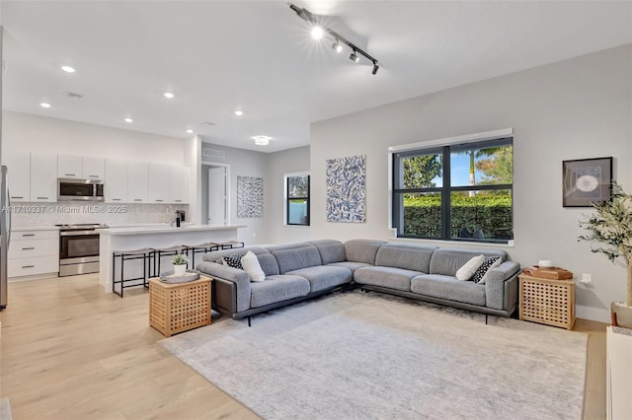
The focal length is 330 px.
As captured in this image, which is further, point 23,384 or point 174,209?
point 174,209

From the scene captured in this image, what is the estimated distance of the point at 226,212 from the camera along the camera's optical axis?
8789 mm

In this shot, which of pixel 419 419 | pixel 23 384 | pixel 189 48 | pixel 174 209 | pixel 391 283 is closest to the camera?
pixel 419 419

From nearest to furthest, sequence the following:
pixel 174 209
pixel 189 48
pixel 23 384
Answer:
1. pixel 23 384
2. pixel 189 48
3. pixel 174 209

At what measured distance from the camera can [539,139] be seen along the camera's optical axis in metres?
3.98

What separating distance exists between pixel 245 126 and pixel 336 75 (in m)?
3.09

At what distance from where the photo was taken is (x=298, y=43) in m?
3.44

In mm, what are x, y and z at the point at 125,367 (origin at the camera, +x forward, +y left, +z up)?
(2592, 1509, -1250)

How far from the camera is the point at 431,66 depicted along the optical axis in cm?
398

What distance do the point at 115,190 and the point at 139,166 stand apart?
0.71m

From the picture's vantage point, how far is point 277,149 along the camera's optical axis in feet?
30.5

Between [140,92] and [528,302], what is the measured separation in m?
5.78

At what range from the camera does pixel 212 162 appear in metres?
8.46

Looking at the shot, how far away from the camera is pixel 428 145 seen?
16.3 ft

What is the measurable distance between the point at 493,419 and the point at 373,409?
702 mm

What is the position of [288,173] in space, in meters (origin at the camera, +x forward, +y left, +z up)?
(9.19, 0.76, 1.04)

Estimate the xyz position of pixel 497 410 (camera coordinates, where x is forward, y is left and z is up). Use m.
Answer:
(2.03, -1.13, -1.25)

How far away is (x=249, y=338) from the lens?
315 centimetres

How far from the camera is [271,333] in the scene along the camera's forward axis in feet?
10.7

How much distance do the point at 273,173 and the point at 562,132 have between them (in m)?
7.12

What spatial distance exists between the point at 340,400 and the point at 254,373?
72cm

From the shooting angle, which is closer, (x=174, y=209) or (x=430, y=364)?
(x=430, y=364)

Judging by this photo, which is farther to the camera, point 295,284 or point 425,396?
point 295,284
